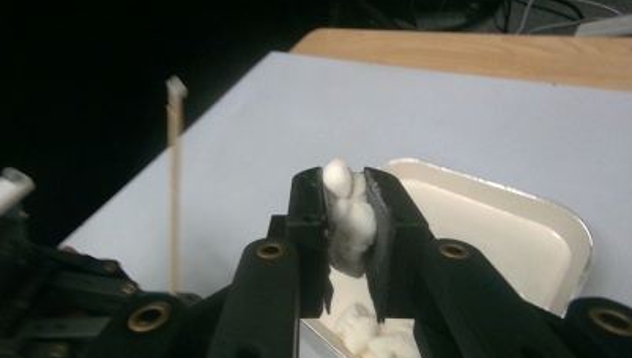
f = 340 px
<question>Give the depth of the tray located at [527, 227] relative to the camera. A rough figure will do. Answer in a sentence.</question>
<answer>Looking through the camera, the tray located at [527, 227] is about 22 cm away.</answer>
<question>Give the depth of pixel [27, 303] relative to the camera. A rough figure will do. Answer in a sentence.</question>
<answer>Looking through the camera, pixel [27, 303] is about 17 cm away.</answer>
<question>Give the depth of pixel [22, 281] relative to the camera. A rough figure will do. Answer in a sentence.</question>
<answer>Looking through the camera, pixel [22, 281] is about 18 cm away.</answer>
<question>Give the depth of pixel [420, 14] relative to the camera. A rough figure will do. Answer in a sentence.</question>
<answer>Looking through the camera, pixel [420, 14] is about 145 cm away.</answer>
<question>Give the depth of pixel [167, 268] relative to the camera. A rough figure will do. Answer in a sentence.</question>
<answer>Looking through the camera, pixel [167, 268] is about 33 cm away.</answer>
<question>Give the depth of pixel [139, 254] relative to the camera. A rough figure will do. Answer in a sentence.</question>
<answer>Looking through the camera, pixel [139, 254] is about 36 cm away.</answer>
